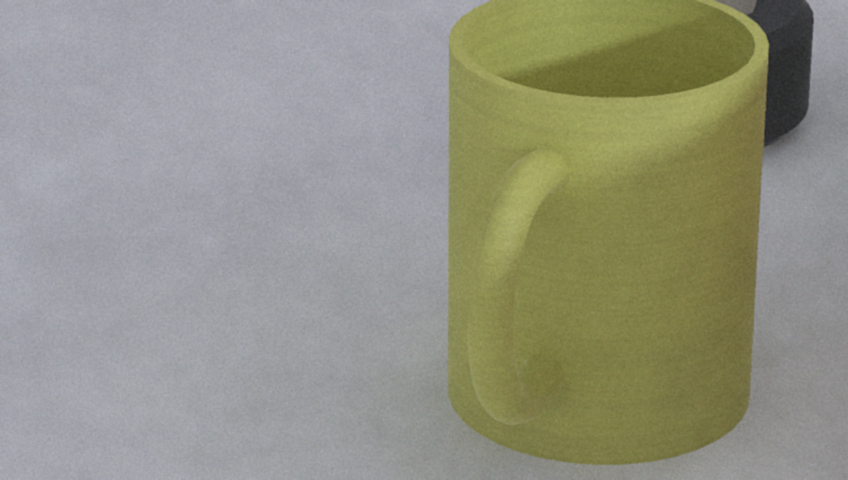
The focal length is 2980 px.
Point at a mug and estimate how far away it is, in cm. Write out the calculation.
Pixel: (603, 224)
Opposite edges: (448, 230), (758, 233)
Apparent size = √((758 - 448)² + (233 - 230)²) = 310 px
True size ≈ 7.1 cm
Distance = focal length · true size / apparent size = 2980 · 7.1 / 310 = 68.3 cm
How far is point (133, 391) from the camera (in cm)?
71.5
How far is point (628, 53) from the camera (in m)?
0.713
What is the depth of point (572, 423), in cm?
68.0
